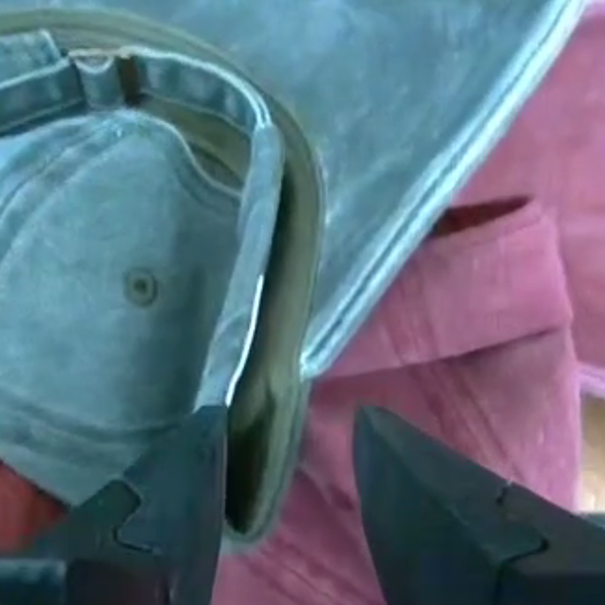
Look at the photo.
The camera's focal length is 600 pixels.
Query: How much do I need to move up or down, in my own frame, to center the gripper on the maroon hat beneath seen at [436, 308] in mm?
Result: up 11 mm
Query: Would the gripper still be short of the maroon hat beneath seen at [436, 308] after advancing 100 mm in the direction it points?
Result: no
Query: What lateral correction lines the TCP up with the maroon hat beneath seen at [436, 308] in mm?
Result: right 43 mm
